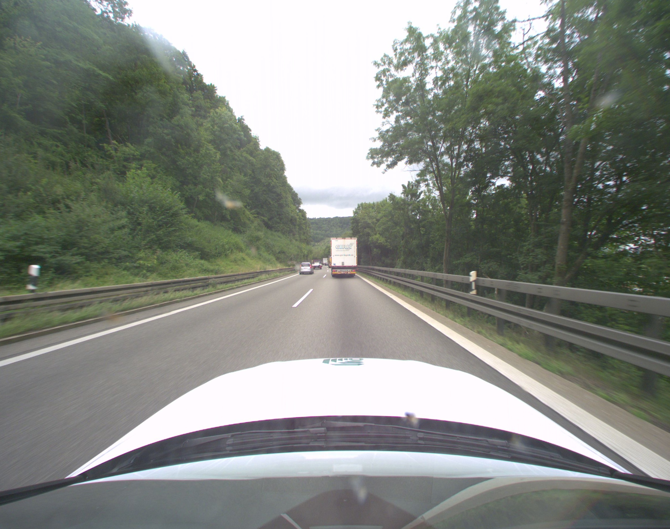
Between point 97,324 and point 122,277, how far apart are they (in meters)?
6.74

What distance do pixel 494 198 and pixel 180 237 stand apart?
2215cm

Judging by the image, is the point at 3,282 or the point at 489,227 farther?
the point at 489,227

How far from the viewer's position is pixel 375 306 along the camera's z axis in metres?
8.48

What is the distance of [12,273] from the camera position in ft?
28.0

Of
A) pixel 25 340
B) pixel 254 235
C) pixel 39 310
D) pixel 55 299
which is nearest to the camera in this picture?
pixel 25 340

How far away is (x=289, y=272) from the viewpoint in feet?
113

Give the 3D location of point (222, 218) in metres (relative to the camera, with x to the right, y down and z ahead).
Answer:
(-18.86, -6.98, 40.18)

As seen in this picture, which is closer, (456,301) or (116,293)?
(456,301)

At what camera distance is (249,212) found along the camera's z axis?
49.9 metres

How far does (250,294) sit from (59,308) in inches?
247

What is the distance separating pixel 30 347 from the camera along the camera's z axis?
455 cm

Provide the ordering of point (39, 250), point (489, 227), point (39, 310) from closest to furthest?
point (39, 310)
point (39, 250)
point (489, 227)

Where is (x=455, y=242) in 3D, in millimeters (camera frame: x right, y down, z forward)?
(9398, -1618, 20319)

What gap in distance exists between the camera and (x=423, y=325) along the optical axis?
5.94 m

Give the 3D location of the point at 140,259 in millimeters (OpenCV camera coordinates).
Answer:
(-10794, -180, 13577)

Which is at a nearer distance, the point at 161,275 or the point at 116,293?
the point at 116,293

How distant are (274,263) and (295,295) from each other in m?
25.1

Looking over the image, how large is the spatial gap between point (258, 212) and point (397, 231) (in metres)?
34.1

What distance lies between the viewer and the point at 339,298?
10.5 meters

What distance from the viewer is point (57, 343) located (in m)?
4.81

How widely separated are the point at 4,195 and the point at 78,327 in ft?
34.5

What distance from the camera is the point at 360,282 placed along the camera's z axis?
1890 cm
